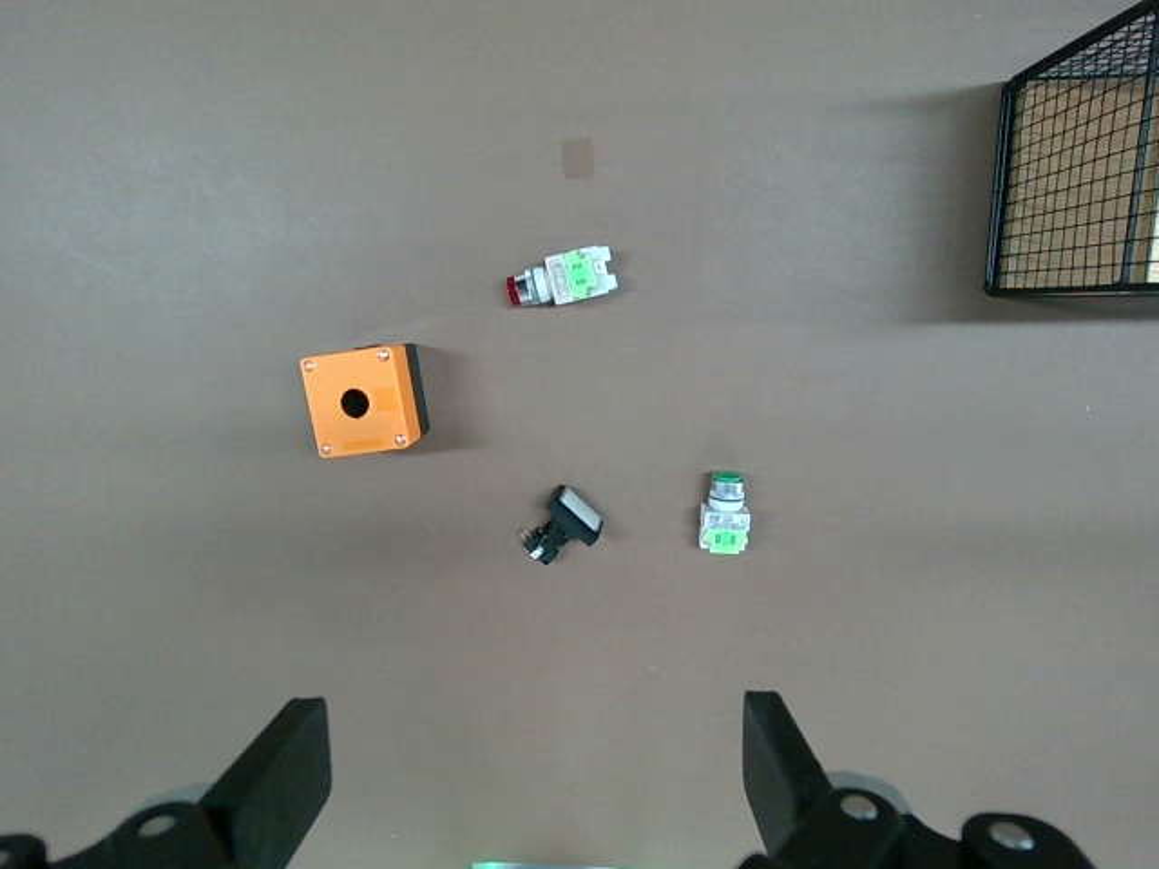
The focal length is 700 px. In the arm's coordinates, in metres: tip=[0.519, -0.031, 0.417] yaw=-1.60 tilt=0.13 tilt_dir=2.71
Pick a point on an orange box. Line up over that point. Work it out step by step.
Orange box: pixel (364, 393)
Going straight down, the gripper lands at: (599, 410)
Error right in the image ~ -0.173 m
Error up in the image ~ 0.024 m
Image right, in the arm's axes = (cos(yaw), sin(yaw)) = (cos(-1.60), sin(-1.60)) = (-0.029, -1.000)
Image up, in the arm's axes = (-sin(yaw), cos(yaw)) = (1.000, -0.029)
Move = error right * image right + error up * image up = -0.173 * (-0.029, -1.000) + 0.024 * (1.000, -0.029) = (0.029, 0.172) m
New position = tip + move = (0.519, -0.031) + (0.029, 0.172) = (0.548, 0.141) m
Length of the move = sqrt(0.029**2 + 0.172**2) = 0.174 m
Already lined up (within 0.02 m)? 0.174 >= 0.02, so no
